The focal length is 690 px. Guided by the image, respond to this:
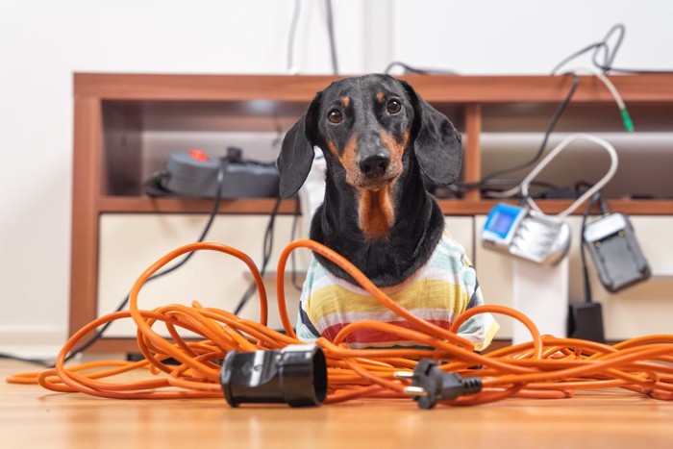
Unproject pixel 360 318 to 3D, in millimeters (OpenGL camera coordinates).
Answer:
(32, -129, -944)

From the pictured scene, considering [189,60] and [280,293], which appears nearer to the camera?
[280,293]

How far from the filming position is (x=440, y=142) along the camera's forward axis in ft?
3.31

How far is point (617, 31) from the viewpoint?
201cm

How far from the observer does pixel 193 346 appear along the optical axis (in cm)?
82

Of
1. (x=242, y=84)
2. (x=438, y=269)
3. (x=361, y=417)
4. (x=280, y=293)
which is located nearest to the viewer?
(x=361, y=417)

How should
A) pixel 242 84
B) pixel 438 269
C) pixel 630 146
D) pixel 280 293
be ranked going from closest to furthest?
pixel 280 293, pixel 438 269, pixel 242 84, pixel 630 146

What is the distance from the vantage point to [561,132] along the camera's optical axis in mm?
1939

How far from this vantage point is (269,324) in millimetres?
1581

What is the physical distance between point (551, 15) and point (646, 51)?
0.29 m

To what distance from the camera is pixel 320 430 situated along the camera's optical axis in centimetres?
52

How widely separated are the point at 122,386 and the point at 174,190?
2.88 feet

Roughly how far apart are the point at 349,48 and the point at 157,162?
652 mm

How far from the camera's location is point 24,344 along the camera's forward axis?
6.45 feet

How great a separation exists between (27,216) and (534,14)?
5.24 feet

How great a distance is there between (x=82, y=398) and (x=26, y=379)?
27cm

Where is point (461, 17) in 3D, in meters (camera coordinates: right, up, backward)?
(0.37, 0.61, -2.03)

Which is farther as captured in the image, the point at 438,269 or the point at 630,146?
the point at 630,146

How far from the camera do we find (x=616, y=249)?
1.47 m

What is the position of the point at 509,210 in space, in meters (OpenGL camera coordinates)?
(0.37, 0.03, -1.49)

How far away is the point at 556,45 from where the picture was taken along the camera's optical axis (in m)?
2.01

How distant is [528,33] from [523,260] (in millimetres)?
859

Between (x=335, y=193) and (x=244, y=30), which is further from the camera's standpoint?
(x=244, y=30)
